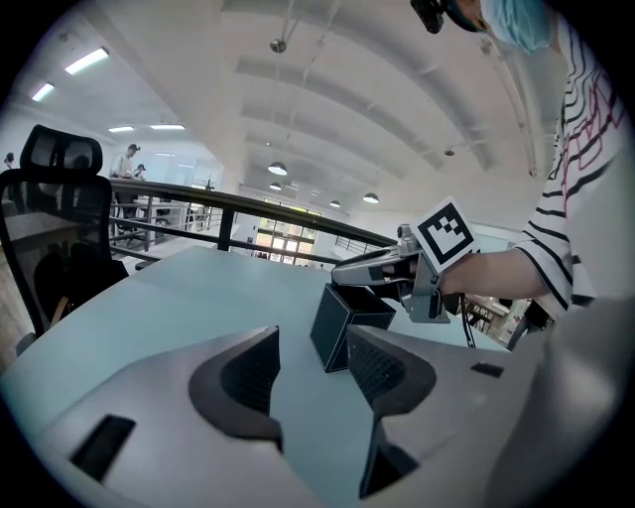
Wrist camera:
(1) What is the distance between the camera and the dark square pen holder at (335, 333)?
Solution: 204 millimeters
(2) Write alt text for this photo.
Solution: A gripper's view of a dark open box on a pale tabletop, with a person in a striped top holding another gripper beside it.
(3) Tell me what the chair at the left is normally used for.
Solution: Sitting on.
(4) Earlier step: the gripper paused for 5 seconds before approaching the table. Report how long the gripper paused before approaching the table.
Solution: 5 seconds
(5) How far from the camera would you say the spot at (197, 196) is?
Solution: 581 millimeters
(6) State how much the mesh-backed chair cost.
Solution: Can't tell from the photo.
